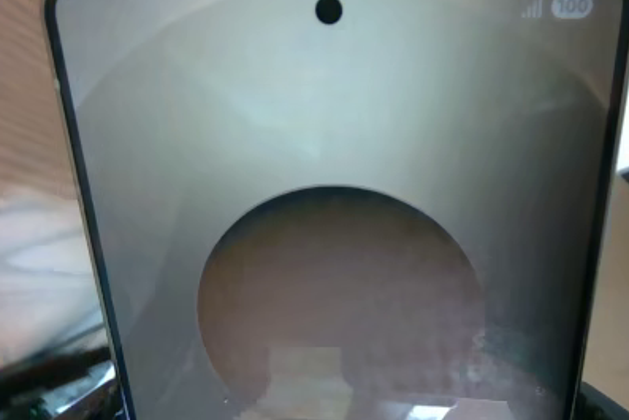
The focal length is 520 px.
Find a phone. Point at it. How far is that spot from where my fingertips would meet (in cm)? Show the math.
Where the fingertips would meet: pixel (356, 409), depth ≈ 9.5 cm
Phone: pixel (343, 124), depth ≈ 7.1 cm
Ahead = object depth − fingertip depth = 7.1 − 9.5 = -2.4 cm
Right of the fingertips ≈ -0.2 cm
Down from the fingertips ≈ -4.8 cm
Straight-line distance = √(ahead² + right² + down²) = √((-2.4)² + (-0.2)² + (-4.8)²) = 5.4 cm
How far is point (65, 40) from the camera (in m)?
0.069
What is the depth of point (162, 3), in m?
0.067
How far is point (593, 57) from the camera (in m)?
0.067
